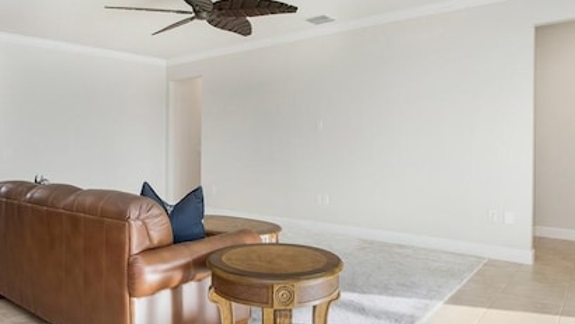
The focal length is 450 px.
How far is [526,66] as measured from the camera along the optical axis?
183 inches

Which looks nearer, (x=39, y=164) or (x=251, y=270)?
(x=251, y=270)

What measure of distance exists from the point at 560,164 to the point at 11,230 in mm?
6070

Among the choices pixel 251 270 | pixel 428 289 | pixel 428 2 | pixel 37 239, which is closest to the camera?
pixel 251 270

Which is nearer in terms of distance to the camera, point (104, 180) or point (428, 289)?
point (428, 289)

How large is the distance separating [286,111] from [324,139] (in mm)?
724

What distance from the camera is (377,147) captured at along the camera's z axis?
5.59 metres

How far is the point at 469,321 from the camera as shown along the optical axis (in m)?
3.19

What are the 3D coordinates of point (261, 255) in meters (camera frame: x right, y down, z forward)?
(-0.14, 0.46, 2.25)

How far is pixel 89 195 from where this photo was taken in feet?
7.63

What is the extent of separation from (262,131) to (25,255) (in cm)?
422

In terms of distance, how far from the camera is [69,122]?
6293mm

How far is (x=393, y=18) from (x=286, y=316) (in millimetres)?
4262

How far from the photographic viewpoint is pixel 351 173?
5799mm

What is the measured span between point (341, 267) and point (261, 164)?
4.55m

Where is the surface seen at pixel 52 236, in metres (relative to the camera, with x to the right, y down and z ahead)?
(-1.37, 0.44, 2.50)

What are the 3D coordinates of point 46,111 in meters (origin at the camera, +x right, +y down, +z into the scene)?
(-3.43, -0.72, 6.01)

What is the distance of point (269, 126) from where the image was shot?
6537mm

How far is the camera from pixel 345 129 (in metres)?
5.83

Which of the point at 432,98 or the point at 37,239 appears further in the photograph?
the point at 432,98

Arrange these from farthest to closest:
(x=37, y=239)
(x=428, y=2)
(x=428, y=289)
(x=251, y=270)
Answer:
(x=428, y=2)
(x=428, y=289)
(x=37, y=239)
(x=251, y=270)

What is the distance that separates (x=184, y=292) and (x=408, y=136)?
367cm

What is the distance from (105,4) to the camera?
451cm
